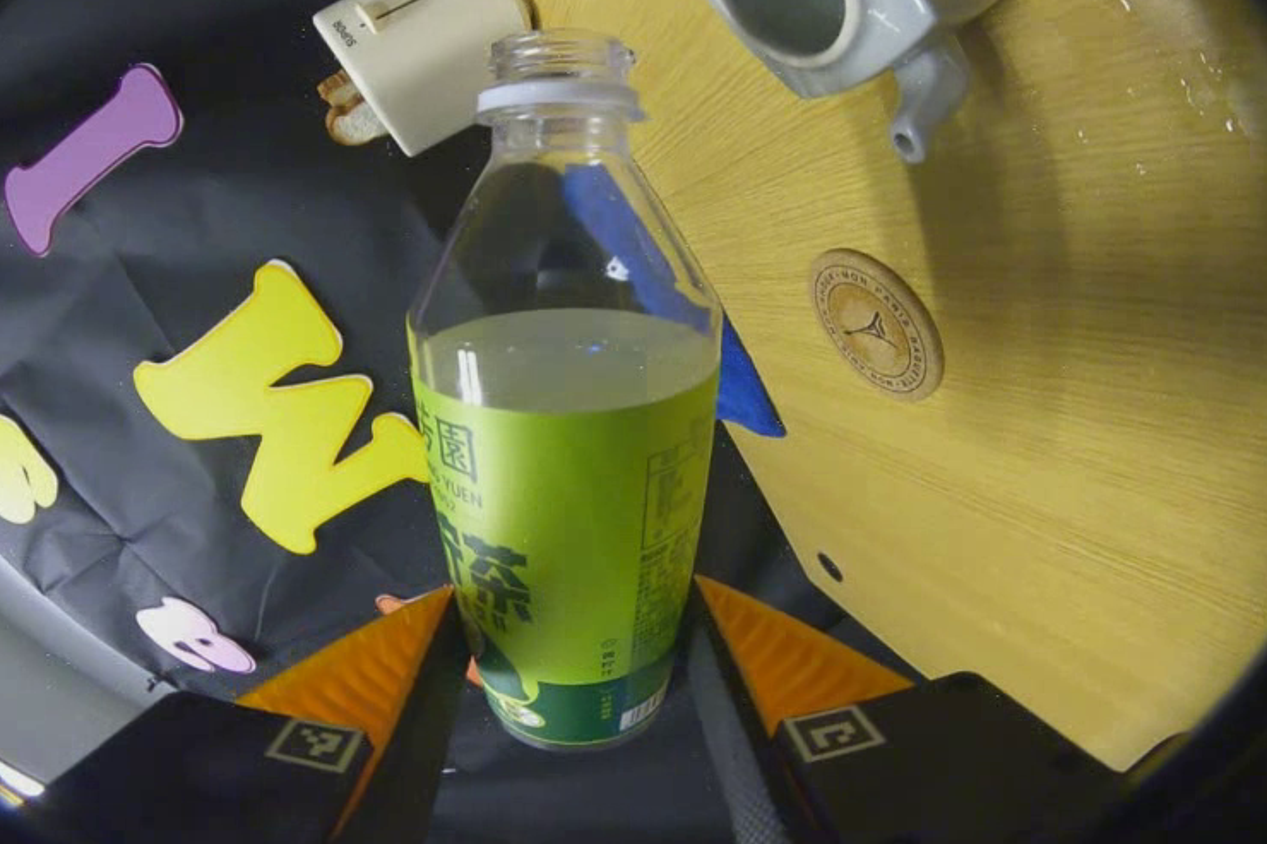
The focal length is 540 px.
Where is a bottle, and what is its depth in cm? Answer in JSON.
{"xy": [560, 322], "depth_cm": 8.5}
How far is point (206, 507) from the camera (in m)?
0.596
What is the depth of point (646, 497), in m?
0.091
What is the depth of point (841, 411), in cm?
41.5
